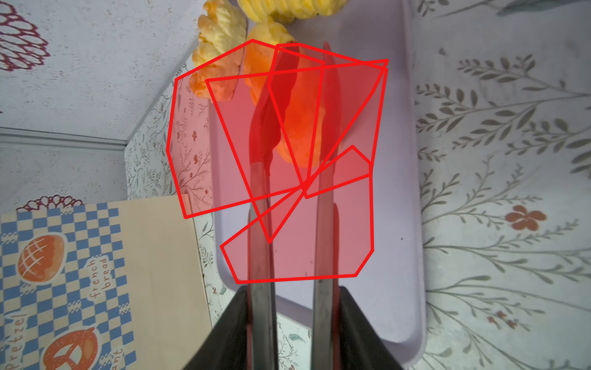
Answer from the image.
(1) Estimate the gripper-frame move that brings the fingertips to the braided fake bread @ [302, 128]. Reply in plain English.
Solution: To get to the braided fake bread @ [302, 128]: 0.9cm right, 4.8cm up and 10.0cm forward.
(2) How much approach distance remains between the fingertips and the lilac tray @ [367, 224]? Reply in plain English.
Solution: 7.7cm or so.
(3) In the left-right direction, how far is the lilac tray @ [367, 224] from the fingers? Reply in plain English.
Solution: 6.4cm right to line up with the lilac tray @ [367, 224].
